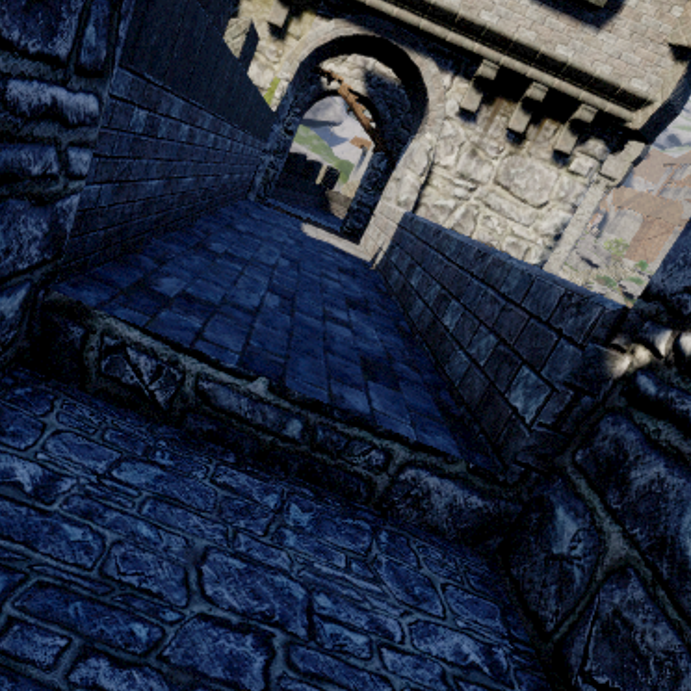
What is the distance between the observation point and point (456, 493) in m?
3.31

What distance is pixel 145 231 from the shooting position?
4.74m

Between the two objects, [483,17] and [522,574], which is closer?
[522,574]

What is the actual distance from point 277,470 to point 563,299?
185cm

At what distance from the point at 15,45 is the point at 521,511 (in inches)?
123

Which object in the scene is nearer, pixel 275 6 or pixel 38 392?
pixel 38 392

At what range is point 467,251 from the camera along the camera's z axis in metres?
5.63

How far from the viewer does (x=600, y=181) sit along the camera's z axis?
55.8m

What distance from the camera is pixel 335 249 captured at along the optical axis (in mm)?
10588

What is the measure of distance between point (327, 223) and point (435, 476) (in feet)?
63.7

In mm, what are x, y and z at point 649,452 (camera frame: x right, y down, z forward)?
(1237, 457, 2683)

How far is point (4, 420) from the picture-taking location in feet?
8.12

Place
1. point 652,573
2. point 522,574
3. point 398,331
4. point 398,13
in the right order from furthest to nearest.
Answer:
point 398,13 → point 398,331 → point 522,574 → point 652,573

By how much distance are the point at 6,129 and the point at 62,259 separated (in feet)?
3.71

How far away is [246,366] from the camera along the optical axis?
10.5 feet

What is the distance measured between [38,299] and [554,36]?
11.4 metres

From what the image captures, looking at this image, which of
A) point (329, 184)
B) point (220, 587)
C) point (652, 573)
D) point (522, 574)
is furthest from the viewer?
point (329, 184)

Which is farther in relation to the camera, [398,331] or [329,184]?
[329,184]

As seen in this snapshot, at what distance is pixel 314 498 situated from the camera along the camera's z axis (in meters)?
3.12

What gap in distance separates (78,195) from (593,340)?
104 inches

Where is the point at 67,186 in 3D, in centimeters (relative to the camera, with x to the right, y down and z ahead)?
(-131, -75, 268)

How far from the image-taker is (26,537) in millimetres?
1936

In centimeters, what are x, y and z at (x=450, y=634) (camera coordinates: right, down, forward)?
(44, 125, 260)
